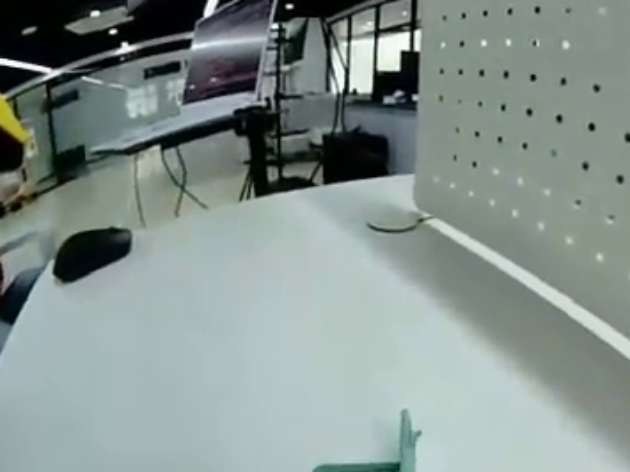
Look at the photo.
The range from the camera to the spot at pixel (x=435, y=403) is 15.7 cm.
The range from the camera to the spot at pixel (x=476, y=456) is 12.5 cm.
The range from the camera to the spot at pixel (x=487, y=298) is 23.4 cm.
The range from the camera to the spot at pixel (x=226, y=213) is 44.9 cm.
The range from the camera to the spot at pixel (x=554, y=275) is 21.9 cm.
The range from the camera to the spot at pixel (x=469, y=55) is 26.4 cm.
